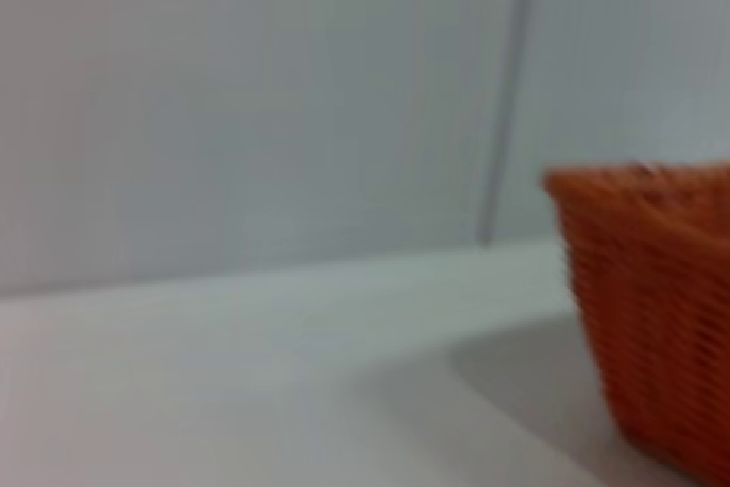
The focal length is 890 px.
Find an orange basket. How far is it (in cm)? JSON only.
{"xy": [716, 322], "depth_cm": 35.1}
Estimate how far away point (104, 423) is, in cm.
38.4
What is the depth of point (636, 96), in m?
0.640
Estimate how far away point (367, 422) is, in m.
0.407
